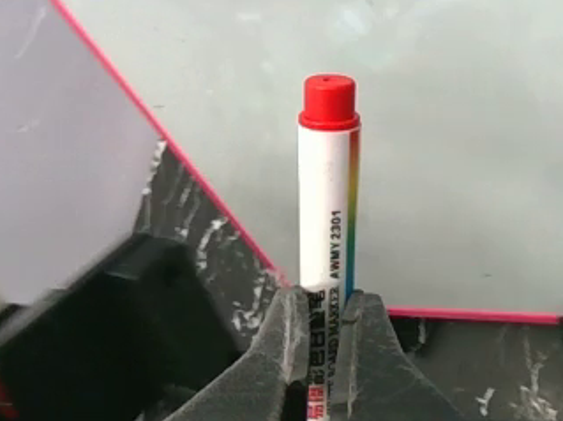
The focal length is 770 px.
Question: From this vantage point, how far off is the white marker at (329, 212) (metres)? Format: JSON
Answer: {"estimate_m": 0.126}

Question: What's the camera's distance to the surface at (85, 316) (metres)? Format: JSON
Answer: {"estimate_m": 0.215}

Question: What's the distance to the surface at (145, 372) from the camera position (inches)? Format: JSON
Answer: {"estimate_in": 9.1}

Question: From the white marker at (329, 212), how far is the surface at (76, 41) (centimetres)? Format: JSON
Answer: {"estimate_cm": 74.3}

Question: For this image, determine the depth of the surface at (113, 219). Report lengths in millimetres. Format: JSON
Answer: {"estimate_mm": 890}

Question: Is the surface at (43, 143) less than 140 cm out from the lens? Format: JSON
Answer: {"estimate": true}

